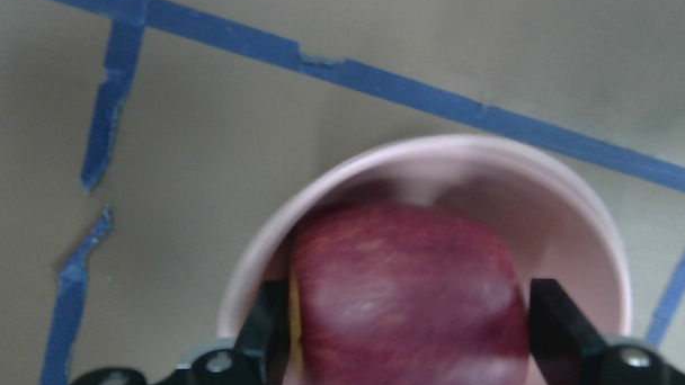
### Distance between end-effector fingertips and the dark red apple?
Looks like 1.9 centimeters.

